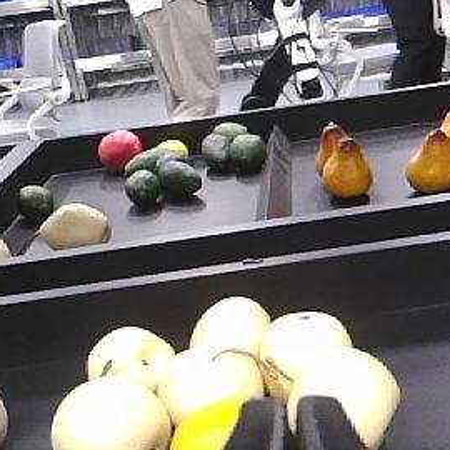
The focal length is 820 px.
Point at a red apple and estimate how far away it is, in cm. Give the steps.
Location: (119, 145)
Edge pixels: (103, 163), (132, 133)
Span in pixels = √((132 − 103)² + (163 − 133)²) = 42 px
Real span ≈ 7.8 cm
Distance from the camera = focal length × real span ÷ span in pixels = 820 × 7.8 ÷ 42 = 152.3 cm
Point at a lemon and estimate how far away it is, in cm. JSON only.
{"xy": [197, 444], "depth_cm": 57.5}
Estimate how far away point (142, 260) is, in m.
0.933
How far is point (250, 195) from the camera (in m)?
1.324
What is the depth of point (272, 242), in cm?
93.7
